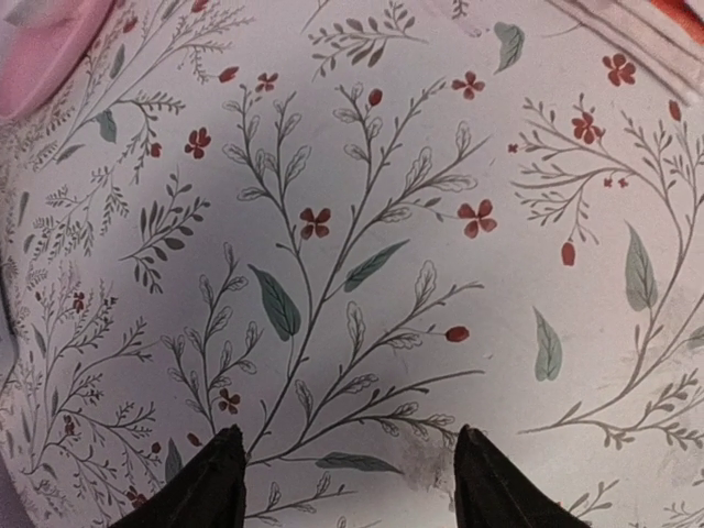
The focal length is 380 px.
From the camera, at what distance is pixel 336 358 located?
140 mm

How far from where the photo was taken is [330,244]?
145 mm

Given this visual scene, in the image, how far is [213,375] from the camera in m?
0.156

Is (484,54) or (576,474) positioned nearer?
(576,474)

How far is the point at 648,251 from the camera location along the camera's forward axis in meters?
0.107

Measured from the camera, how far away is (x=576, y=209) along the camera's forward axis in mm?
118

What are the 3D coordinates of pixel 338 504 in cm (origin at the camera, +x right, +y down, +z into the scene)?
(-0.4, 10.2, 13.3)

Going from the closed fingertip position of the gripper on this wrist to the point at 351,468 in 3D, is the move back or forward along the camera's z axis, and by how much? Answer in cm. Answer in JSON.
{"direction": "forward", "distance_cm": 4.0}

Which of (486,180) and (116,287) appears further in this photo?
(116,287)

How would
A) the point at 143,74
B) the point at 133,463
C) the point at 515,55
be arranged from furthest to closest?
the point at 143,74, the point at 133,463, the point at 515,55

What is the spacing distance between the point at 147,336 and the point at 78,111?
0.185m

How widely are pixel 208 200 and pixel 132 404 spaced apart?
0.390ft

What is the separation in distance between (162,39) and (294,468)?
255mm

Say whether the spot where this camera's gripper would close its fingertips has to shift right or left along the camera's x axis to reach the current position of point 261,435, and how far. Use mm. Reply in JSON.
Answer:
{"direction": "left", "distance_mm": 38}

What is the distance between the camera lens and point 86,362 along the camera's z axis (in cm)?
18.7

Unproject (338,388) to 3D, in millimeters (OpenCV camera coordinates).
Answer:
(-4, 50, 138)

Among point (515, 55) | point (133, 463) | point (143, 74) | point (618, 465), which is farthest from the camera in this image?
point (143, 74)

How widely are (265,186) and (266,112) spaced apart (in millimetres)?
36

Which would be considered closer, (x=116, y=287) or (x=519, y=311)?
(x=519, y=311)

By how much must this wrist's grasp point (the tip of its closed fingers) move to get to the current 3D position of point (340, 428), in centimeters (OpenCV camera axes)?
(-0.3, 1.5, 4.3)

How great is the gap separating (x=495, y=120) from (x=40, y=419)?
355 millimetres

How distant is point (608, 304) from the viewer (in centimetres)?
11.1

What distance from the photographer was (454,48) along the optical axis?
13.6 cm

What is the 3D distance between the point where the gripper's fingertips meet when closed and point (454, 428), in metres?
0.050

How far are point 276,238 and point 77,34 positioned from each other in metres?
0.240

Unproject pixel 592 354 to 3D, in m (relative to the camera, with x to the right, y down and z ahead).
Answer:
(0.087, 0.034, 0.111)

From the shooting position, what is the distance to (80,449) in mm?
186
